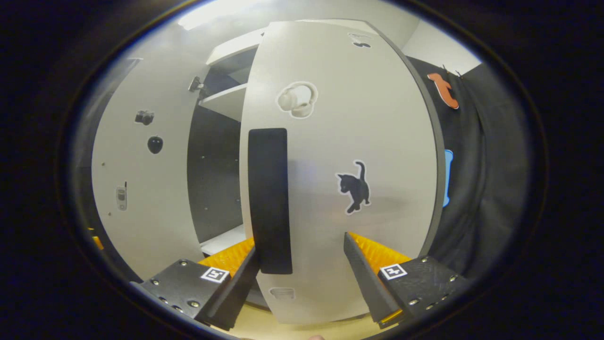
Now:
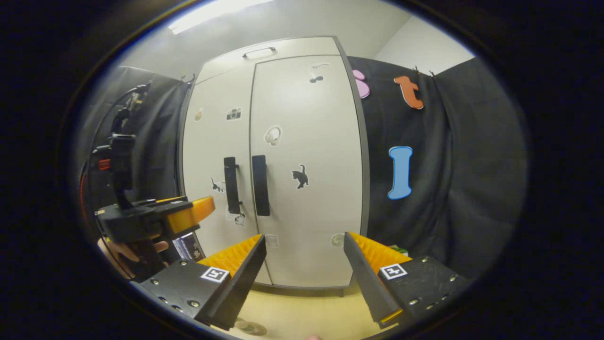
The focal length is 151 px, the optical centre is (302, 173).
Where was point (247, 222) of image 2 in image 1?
hidden
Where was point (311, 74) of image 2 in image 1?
[354, 39]
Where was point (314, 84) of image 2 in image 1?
[358, 48]
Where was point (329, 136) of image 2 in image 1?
[397, 116]
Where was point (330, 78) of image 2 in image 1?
[379, 48]
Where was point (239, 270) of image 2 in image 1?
on the gripper
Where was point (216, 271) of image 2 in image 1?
on the gripper
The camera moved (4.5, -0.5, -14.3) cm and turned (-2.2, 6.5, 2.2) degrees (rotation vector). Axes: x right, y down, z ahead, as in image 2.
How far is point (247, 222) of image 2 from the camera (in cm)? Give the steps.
Same point in image 1: hidden, so can't triangulate
Estimated depth ~ 34.1 cm
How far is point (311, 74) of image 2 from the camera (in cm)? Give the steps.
Same point in image 1: (354, 39)
Lens distortion: too large to triangulate
Estimated depth ~ 29.7 cm
